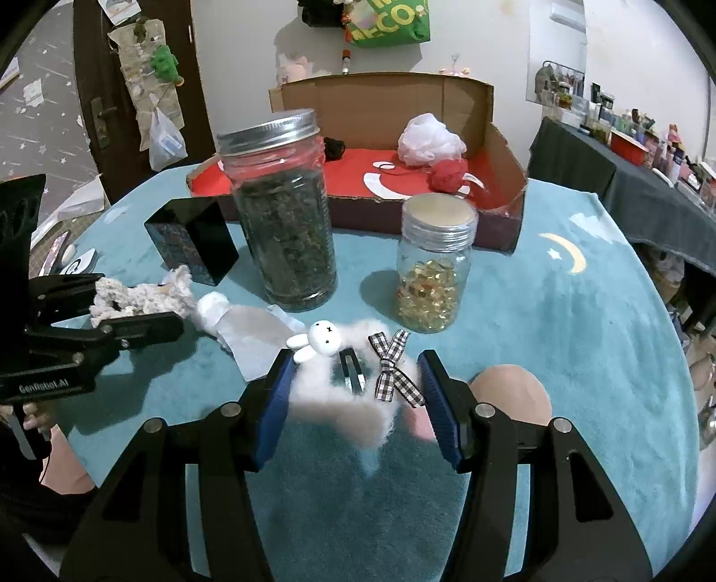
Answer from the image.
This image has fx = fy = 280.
nearer the camera? the open cardboard box at x=506, y=148 or point x=160, y=140

the open cardboard box at x=506, y=148

nearer the camera? the red ball at x=448, y=175 or the fluffy white plush at x=345, y=403

the fluffy white plush

nearer the camera? the white puff at x=430, y=141 or point x=158, y=144

the white puff at x=430, y=141

